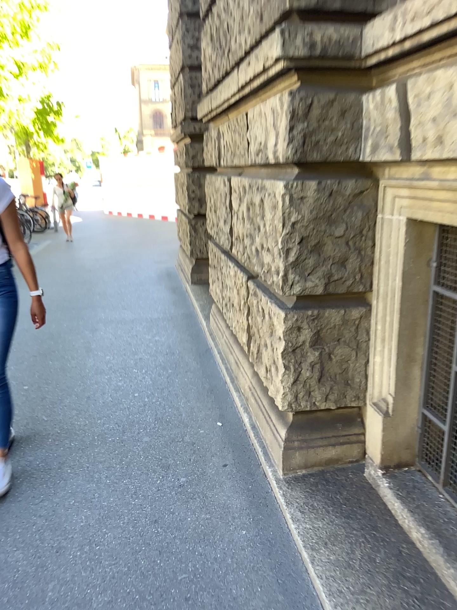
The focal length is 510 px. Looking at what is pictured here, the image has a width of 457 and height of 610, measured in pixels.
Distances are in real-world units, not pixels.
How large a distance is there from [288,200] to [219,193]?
1459 millimetres

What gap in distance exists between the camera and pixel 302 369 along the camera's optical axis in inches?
82.8

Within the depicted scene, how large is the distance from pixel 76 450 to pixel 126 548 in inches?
31.9

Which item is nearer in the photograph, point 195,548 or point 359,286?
point 195,548

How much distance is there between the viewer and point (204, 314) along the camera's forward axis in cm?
468

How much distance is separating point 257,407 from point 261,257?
792 millimetres

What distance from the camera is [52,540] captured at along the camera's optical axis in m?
1.98

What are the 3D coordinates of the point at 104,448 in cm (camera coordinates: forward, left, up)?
(262, 64, -74)

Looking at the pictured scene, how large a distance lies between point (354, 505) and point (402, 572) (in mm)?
349

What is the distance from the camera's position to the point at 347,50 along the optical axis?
1.77 meters

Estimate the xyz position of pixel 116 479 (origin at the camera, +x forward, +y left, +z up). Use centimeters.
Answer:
(235, 52, -81)

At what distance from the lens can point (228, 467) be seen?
2387mm

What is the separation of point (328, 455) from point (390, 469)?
277mm

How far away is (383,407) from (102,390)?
194cm

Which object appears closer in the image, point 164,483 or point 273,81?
point 273,81

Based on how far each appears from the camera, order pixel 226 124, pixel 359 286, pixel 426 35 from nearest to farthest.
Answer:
1. pixel 426 35
2. pixel 359 286
3. pixel 226 124

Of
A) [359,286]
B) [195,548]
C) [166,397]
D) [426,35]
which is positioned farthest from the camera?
[166,397]

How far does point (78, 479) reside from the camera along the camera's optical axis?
2.36 metres

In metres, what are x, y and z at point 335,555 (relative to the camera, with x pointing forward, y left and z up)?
(1.75, -0.37, -0.87)

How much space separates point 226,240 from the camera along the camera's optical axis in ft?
10.2

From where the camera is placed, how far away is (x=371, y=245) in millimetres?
2021

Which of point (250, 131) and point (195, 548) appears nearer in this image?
point (195, 548)

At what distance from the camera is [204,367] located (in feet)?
11.9
